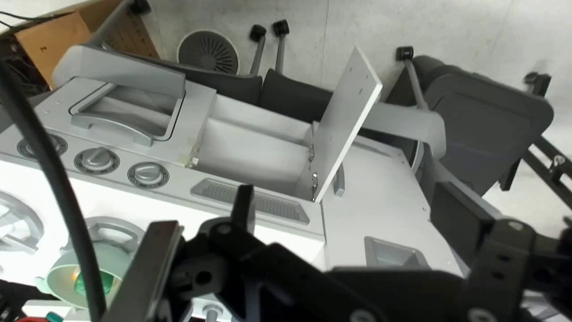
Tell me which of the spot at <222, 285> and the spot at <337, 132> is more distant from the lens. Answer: The spot at <337, 132> sits farther back.
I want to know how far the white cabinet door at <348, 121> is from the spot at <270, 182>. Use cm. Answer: About 29.9cm apart.
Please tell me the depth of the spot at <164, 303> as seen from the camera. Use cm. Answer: Close to 8.5cm.
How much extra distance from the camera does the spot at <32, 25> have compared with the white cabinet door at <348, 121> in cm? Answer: The spot at <32, 25> is farther by 32.2cm.
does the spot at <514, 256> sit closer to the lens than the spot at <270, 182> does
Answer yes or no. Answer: yes
